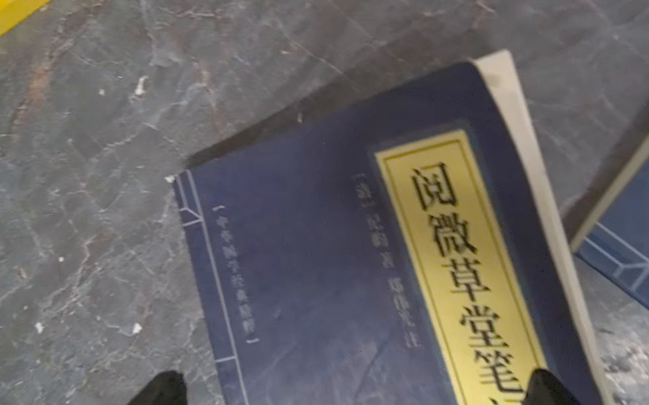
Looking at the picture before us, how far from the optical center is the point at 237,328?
0.566 feet

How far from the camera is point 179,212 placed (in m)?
0.176

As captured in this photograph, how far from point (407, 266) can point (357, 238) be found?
0.059 feet

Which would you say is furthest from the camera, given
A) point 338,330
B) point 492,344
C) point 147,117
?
point 147,117

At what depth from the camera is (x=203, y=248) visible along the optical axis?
17.4 centimetres

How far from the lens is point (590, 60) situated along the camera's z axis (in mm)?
131

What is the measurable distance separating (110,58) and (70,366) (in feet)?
0.418

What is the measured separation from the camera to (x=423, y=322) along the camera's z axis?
0.139 m

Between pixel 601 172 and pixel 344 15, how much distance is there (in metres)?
0.099

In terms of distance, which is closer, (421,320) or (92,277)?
(421,320)

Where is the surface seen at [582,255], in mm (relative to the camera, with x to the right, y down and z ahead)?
(78, 14, 131)

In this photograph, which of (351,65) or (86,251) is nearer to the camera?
(351,65)

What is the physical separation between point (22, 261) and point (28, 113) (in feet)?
0.206

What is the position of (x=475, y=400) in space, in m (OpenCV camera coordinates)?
(0.046, 0.055, 0.137)

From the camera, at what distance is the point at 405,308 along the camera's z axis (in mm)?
141

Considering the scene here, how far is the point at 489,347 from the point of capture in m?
0.131

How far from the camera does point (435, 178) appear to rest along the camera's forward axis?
125 mm

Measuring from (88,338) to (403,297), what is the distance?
145mm

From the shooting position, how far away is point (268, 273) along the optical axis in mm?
164

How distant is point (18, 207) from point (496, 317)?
0.683 feet

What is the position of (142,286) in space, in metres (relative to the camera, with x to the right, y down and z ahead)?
(-0.075, 0.031, 0.196)

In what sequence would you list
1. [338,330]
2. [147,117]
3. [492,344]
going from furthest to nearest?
1. [147,117]
2. [338,330]
3. [492,344]

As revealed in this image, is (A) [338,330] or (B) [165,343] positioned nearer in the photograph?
(A) [338,330]
